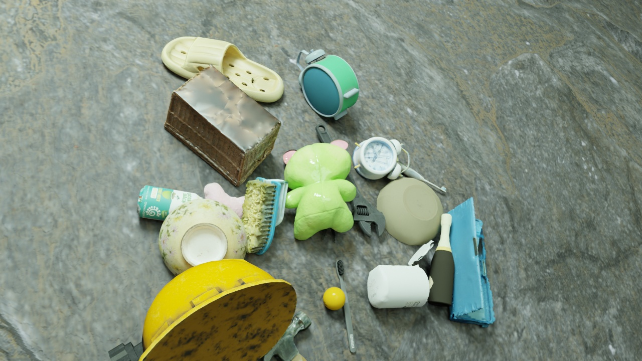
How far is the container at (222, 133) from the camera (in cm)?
86.4
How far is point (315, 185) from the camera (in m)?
0.820
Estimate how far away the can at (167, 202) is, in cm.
78.7
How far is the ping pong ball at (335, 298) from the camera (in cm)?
81.7
